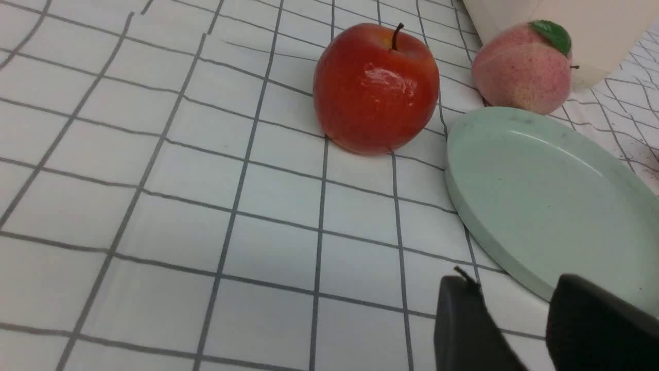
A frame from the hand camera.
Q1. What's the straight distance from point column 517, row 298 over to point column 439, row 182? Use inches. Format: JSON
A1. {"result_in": 3.4}

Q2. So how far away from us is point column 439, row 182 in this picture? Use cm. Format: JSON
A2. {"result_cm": 30.6}

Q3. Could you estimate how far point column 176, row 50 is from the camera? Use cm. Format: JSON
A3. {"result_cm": 30.5}

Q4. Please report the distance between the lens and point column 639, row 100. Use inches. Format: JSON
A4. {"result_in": 21.0}

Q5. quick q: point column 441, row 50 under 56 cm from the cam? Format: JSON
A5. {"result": true}

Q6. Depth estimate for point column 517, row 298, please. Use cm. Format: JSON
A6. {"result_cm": 25.9}

